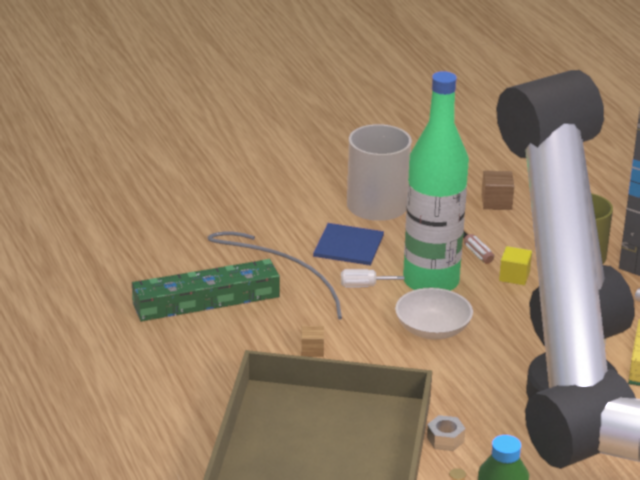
Question: Give me the range from the camera to the cube at <515, 265>.
[A] 500 cm [B] 110 cm [C] 234 cm [D] 51 cm
Answer: C

Question: Is the surface at <579, 412> nearer the camera than the surface at <495, 78>, or is it the reverse?
[A] the surface at <495, 78> [B] the surface at <579, 412>
Answer: B

Question: How far is the surface at <470, 154> located from the nut at <446, 433>?
[A] 69 cm [B] 40 cm [C] 122 cm
Answer: A

Question: Depth reading at the surface at <191, 224>?
[A] 1063 cm [B] 512 cm [C] 247 cm
Answer: C

Question: Checking: how far is the surface at <204, 477> from my camera right now?
[A] 101 cm [B] 195 cm
Answer: B

Question: So how much further back is the surface at <470, 154> than the surface at <415, 440>, then?
[A] 22 cm [B] 58 cm [C] 36 cm
Answer: B

